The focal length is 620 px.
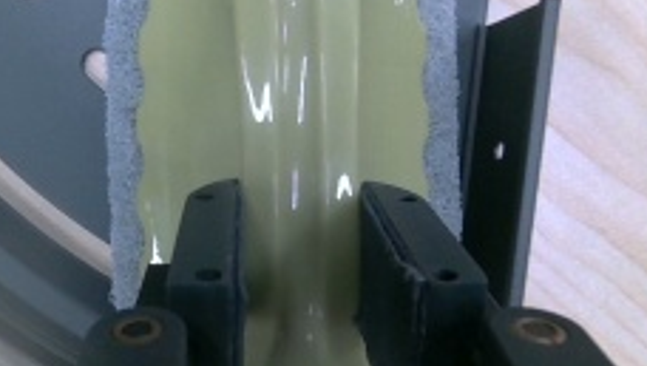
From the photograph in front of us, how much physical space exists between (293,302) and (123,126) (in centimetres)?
5.6

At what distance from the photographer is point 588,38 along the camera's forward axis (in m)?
0.174

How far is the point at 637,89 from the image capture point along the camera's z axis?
0.177m

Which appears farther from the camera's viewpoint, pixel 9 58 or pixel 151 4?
pixel 9 58

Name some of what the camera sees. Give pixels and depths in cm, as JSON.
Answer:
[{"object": "sponge", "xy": [285, 12], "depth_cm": 9.8}]

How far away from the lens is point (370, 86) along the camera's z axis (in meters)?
0.116

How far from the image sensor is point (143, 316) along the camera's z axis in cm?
7.1

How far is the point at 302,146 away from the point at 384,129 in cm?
2.6

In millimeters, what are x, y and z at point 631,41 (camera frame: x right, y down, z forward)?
(81, -38, 175)

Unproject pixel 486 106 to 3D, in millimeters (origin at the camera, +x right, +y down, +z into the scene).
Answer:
(39, -19, 158)

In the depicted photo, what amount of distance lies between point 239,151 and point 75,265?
0.079m

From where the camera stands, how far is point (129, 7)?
0.120 m

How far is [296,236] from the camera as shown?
0.101 meters

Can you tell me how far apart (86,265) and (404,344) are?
10.9 centimetres

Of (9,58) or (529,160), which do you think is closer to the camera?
(529,160)

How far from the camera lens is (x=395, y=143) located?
0.403ft

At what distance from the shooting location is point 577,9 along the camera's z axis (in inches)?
6.80

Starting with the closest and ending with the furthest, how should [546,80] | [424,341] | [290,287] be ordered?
[424,341]
[290,287]
[546,80]
